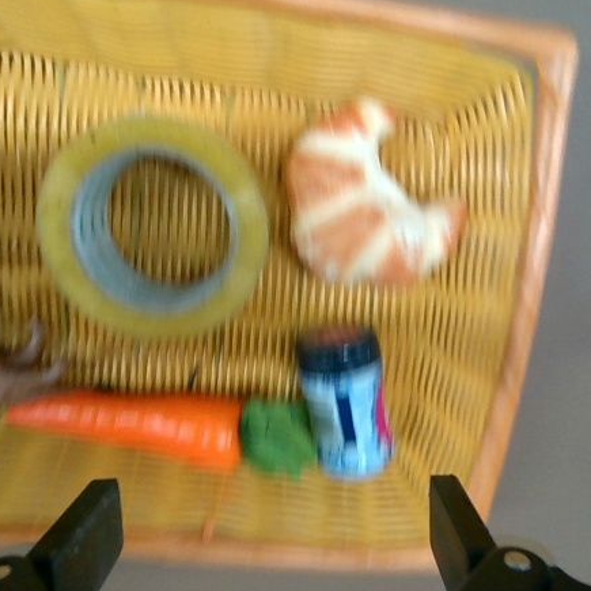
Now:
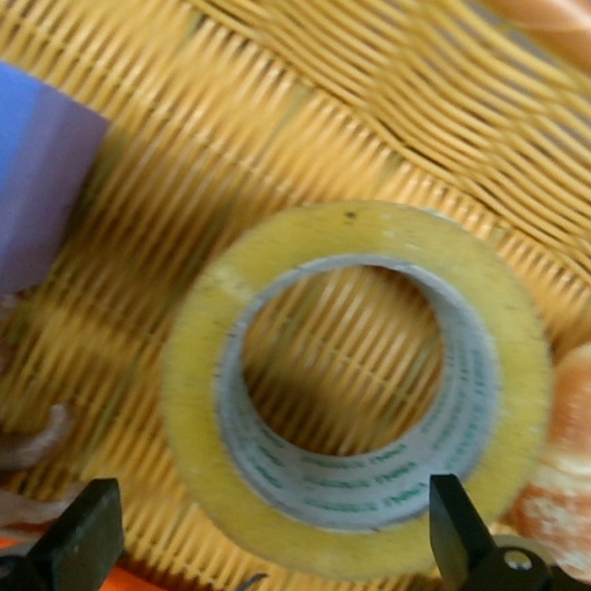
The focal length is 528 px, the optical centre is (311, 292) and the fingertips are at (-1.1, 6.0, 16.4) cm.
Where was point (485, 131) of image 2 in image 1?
[159, 43]
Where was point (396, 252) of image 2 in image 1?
[126, 146]
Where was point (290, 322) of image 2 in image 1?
[135, 214]
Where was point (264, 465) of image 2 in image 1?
[141, 294]
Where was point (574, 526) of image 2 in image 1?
[318, 251]
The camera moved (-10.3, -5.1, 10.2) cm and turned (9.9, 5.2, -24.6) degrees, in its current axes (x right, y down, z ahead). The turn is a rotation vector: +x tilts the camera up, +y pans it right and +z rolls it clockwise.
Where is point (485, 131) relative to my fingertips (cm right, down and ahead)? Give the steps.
In image 1: (159, 43)
Lens distortion: small
With the camera's turn undone = (159, 43) rotated by (-9.9, -5.2, 24.6) degrees = (214, 94)
Disparity in x = 214 - 485 = -271 px
Pixels from centre = 214 - 311 = -97 px
Depth = (focal length × move right - pixels from centre × move ahead) / disparity = (528 × (-10.3) - (-97) × 10.2) / (-271) = (-5438.4 - (-989.4)) / (-271) = -4449 / (-271) = 16.4 cm
Right of the camera = (x - centre x) × depth / focal length = (485 - 311) × 16.4 / 528 = 5.4 cm
Down from the camera = (y - centre y) × depth / focal length = (131 - 292) × 16.4 / 528 = -5.0 cm
From the fingertips = (right, down, depth) - fingertips = (5.4, -5.0, 16.4) - (-1.1, 6.0, 16.4) = (6.5, -11.0, 0.0) cm
Would closing now pinch that exact spot? no
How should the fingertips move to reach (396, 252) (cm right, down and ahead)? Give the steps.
In image 1: (126, 146)
Lens distortion: small
With the camera's turn undone = (126, 146) rotated by (-9.9, -5.2, 24.6) degrees = (140, 163)
Disparity in x = 140 - 396 = -256 px
Pixels from centre = 140 - 311 = -171 px
Depth = (focal length × move right - pixels from centre × move ahead) / disparity = (528 × (-10.3) - (-171) × 10.2) / (-256) = (-5438.4 - (-1744.2)) / (-256) = -3694.2 / (-256) = 14.4 cm
Right of the camera = (x - centre x) × depth / focal length = (396 - 311) × 14.4 / 528 = 2.3 cm
Down from the camera = (y - centre y) × depth / focal length = (252 - 292) × 14.4 / 528 = -1.1 cm
From the fingertips = (right, down, depth) - fingertips = (2.3, -1.1, 14.4) - (-1.1, 6.0, 16.4) = (3.4, -7.1, -2.0) cm
Would closing now pinch that exact spot? no
